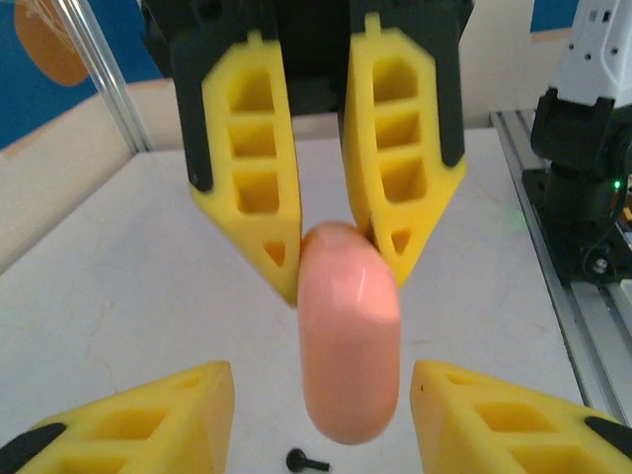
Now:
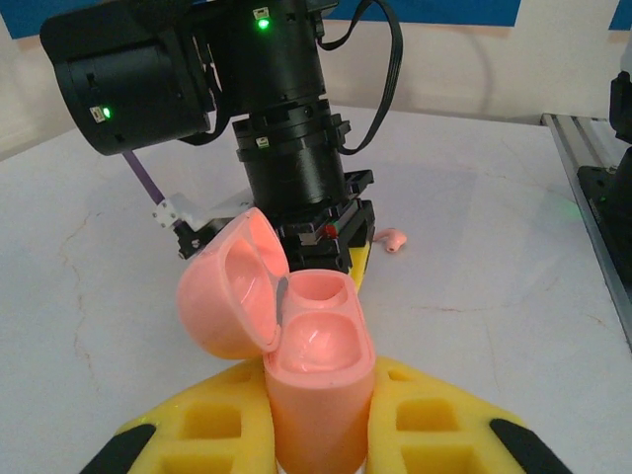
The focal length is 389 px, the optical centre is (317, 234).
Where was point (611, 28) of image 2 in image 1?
[532, 31]
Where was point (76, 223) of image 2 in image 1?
[96, 317]
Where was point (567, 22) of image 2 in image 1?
[493, 31]
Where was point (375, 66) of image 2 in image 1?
hidden
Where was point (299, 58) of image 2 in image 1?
moved
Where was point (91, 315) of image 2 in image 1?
hidden
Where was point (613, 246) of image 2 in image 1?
[552, 251]
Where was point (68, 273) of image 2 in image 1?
[101, 367]
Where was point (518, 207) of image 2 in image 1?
[472, 225]
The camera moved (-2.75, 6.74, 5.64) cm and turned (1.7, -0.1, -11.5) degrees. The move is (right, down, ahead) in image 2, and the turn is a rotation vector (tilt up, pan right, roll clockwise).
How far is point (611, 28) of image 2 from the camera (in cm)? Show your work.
In image 1: (532, 31)
Lens distortion: small
With the camera's turn undone = (532, 31) rotated by (-1.7, 0.1, 11.5) degrees = (565, 91)
Parallax in y = 91 - 28 = 63 px
Pixels from centre = 91 - 234 = -143 px
Depth = (focal length × move down - pixels from centre × move ahead) / parallax = (389 × 6.74 - (-143) × 5.64) / 63 = (2621.86 - (-806.52)) / 63 = 3428.38 / 63 = 54.4 cm
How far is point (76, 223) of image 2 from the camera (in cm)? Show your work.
In image 1: (96, 317)
Lens distortion: small
With the camera's turn undone = (96, 317) rotated by (-1.7, 0.1, 11.5) degrees = (82, 283)
Parallax in y = 283 - 223 = 60 px
Pixels from centre = 283 - 234 = 49 px
Depth = (focal length × move down - pixels from centre × move ahead) / parallax = (389 × 6.74 - 49 × 5.64) / 60 = (2621.86 - 276.36) / 60 = 2345.5 / 60 = 39.1 cm
